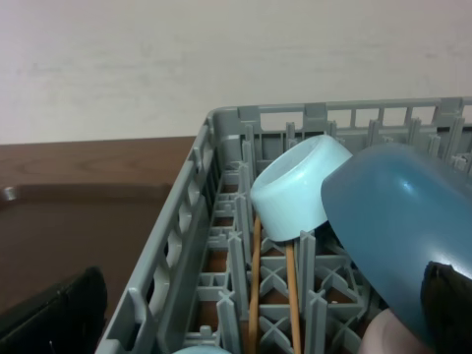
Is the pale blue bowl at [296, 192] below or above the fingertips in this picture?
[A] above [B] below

A

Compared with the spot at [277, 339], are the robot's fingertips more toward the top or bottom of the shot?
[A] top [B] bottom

A

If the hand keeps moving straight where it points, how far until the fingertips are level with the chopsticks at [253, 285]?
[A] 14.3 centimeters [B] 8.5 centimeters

A

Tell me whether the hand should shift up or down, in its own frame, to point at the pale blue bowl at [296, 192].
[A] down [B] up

A

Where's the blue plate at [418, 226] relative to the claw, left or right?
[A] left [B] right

B

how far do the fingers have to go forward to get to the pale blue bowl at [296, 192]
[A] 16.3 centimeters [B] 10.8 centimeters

A

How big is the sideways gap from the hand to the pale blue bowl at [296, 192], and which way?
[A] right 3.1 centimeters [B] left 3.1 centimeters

A

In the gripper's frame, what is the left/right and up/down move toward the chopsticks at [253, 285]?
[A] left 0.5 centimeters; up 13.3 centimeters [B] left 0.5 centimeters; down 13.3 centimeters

B

